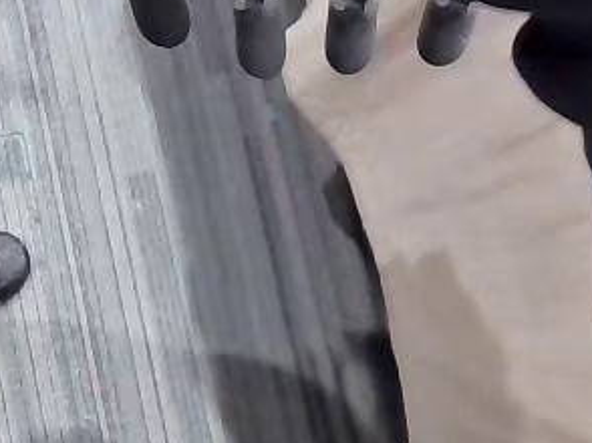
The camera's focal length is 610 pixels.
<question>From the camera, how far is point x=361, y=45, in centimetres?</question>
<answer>18.3</answer>
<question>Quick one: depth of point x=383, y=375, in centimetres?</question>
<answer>69.0</answer>
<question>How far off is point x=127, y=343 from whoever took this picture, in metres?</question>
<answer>0.626</answer>
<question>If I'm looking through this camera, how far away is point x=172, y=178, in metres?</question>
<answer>0.651</answer>
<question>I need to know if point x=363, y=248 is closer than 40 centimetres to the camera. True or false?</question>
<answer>false</answer>
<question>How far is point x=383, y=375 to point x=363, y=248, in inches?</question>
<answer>5.5</answer>
